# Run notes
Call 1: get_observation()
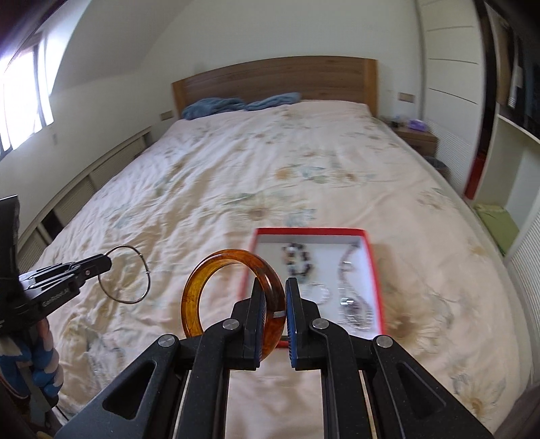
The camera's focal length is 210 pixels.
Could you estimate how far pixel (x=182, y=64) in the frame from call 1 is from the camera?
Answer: 1357mm.
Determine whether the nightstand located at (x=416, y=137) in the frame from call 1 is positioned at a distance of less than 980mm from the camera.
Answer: No.
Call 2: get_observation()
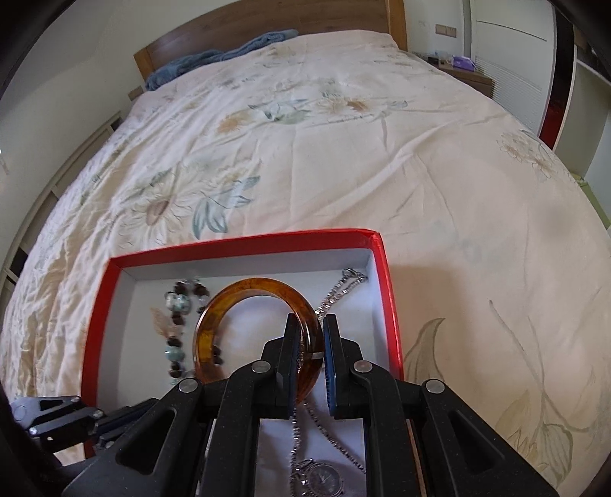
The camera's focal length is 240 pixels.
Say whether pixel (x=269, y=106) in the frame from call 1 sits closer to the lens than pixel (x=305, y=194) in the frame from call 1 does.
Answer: No.
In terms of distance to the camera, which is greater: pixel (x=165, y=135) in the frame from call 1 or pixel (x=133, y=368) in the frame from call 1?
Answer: Pixel (x=165, y=135) in the frame from call 1.
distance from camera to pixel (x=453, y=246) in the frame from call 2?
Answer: 137mm.
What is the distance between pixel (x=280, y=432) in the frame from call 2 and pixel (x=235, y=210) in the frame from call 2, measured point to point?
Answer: 169mm.
